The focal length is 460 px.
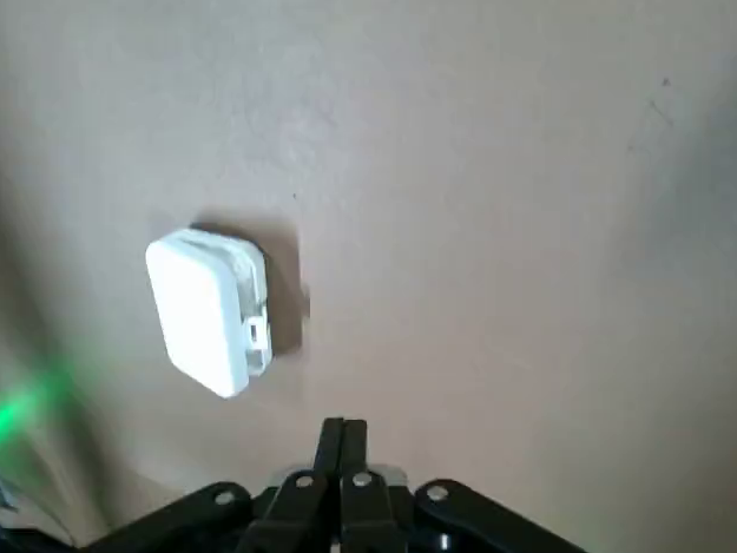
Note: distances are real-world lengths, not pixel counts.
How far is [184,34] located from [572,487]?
384mm

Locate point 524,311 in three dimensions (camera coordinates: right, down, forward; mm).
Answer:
(91, 21, 267)

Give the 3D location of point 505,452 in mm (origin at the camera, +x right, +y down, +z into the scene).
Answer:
(98, 126, 324)

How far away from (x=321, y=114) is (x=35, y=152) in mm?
244

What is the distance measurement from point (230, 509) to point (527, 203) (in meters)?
0.199

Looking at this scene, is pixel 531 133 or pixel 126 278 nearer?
pixel 531 133

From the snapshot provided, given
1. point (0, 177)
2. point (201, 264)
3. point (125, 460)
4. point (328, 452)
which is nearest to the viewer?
point (328, 452)

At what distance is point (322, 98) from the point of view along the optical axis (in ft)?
0.815

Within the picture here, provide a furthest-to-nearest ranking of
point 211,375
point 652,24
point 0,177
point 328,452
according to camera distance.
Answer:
1. point 0,177
2. point 211,375
3. point 652,24
4. point 328,452

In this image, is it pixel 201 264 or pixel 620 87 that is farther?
pixel 201 264

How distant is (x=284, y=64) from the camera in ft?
0.810

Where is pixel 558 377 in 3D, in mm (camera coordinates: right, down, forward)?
(117, 63, 280)

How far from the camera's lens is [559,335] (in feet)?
0.872

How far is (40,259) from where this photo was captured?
1.341ft

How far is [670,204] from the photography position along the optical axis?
21.3cm

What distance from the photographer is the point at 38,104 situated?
32.2cm

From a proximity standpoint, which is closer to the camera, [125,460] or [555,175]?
[555,175]

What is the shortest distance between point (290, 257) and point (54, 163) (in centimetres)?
20.1

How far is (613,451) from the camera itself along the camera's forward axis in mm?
291

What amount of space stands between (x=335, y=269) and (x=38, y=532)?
2.809 ft

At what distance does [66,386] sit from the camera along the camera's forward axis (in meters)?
0.505

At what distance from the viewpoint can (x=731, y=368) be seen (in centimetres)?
24.0

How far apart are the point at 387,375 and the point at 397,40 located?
21.5 cm
